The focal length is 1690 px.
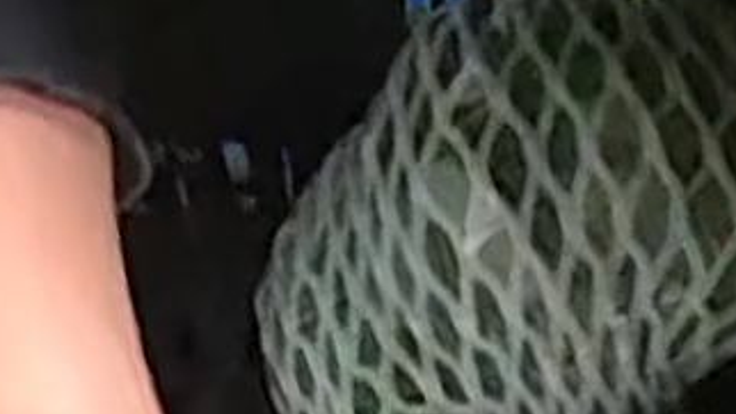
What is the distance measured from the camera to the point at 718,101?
1.151 feet

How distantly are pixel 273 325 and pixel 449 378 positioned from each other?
0.061m

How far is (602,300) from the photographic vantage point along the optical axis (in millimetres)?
357

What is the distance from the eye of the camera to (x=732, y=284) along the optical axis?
1.156ft

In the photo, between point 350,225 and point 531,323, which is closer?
point 531,323

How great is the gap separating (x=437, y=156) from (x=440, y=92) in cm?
1.7

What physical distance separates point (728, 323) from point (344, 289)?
96mm

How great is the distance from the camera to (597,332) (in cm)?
36.0

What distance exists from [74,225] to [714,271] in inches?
6.68

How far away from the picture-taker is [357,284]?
15.75 inches

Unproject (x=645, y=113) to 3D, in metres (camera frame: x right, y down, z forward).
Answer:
(0.058, -0.019, 0.348)

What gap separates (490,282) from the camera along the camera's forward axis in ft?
1.202

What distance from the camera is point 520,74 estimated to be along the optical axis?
0.363m

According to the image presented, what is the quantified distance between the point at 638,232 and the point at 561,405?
46 millimetres

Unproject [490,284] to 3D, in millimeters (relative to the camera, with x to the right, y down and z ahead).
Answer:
(27, 17, 367)

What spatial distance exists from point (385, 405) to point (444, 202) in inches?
2.51

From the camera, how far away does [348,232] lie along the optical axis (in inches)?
15.94

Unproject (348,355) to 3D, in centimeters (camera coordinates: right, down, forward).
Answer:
(-0.5, 3.6, 40.8)

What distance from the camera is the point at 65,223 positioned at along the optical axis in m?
0.221
